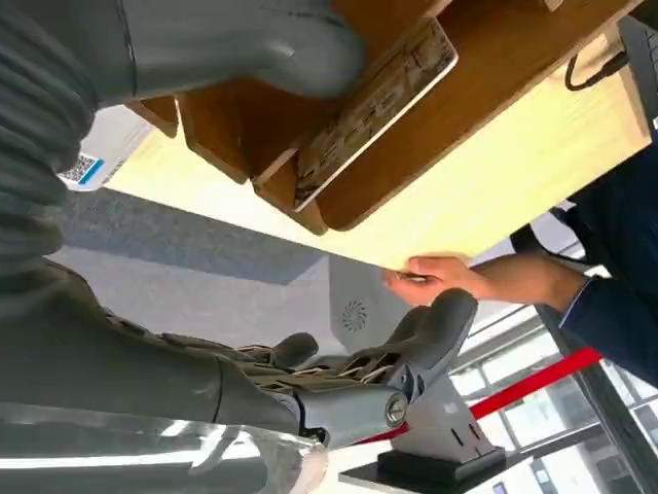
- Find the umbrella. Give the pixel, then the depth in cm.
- I can't tell, because I don't see any umbrella.
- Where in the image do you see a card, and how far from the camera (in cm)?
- (376,103), 11.0 cm
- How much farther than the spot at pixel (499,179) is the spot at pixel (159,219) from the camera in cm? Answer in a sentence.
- The camera's distance to the spot at pixel (159,219) is greater than its distance to the spot at pixel (499,179) by 111.5 cm.
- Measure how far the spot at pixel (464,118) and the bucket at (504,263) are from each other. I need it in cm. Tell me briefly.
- No bucket in view, so I can't say.
